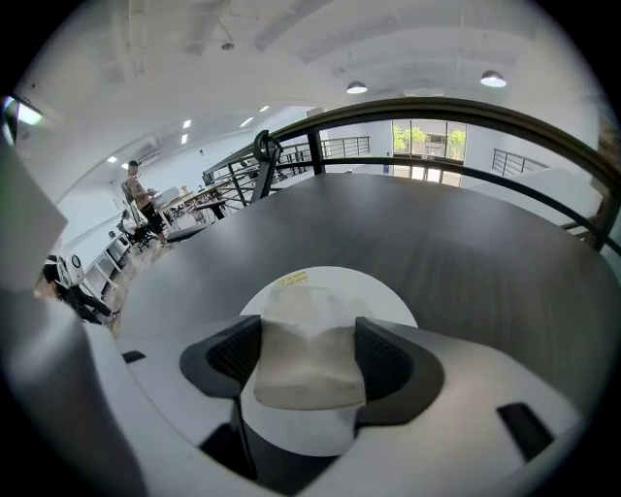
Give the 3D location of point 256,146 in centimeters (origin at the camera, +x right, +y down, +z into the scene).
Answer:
(-27.6, -51.7, 63.9)

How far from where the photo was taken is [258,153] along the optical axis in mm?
655

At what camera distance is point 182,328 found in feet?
0.47

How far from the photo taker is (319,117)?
536 mm

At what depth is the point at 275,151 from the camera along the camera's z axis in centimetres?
63.9

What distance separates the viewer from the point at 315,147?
70.3 centimetres

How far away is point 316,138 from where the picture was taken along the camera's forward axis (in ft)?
2.22

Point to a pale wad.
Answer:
(306, 362)

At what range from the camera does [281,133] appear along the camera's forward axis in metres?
0.69

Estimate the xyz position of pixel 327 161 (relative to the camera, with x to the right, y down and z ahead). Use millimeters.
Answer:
(89, -463, 725)

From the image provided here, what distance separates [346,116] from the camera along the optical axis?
0.48m
